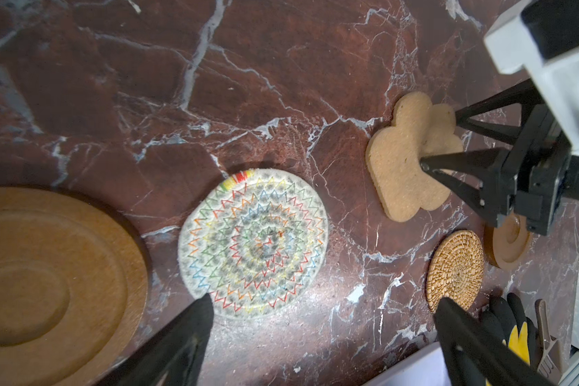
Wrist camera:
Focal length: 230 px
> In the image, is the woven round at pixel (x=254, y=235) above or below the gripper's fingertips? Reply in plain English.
In the image, the woven round at pixel (x=254, y=235) is above the gripper's fingertips.
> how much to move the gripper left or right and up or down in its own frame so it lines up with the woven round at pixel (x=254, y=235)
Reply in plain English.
Shift 4.8 centimeters to the left and 2.1 centimeters down.
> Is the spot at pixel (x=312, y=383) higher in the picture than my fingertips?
No.
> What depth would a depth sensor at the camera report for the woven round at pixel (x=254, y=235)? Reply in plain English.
16.7 centimeters, roughly.
